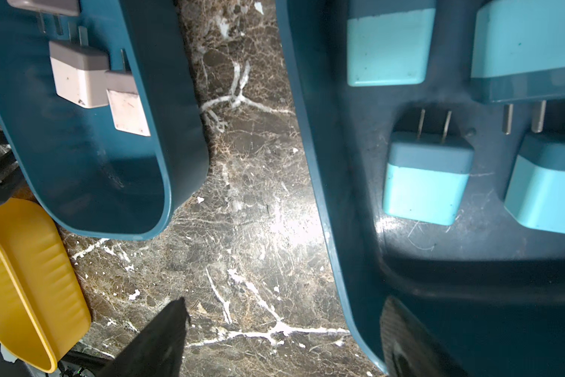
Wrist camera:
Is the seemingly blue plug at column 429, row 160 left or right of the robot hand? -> Hmm, right.
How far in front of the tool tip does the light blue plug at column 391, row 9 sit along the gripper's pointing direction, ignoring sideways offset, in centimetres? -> Close to 8.3 centimetres.
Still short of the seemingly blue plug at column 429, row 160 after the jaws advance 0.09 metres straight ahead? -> no
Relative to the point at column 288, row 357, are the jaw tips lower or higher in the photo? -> In the photo, the jaw tips appear higher than the point at column 288, row 357.
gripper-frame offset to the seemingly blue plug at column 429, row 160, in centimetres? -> The gripper should go 8.4 centimetres right, 2.6 centimetres up and 6.7 centimetres forward.
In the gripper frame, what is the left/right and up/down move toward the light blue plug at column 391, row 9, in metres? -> In the gripper's frame, pointing the fingers straight at the light blue plug at column 391, row 9 calls for a shift of 0.055 metres right and 0.097 metres up.
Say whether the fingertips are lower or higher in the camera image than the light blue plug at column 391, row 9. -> The fingertips are lower in the camera image.
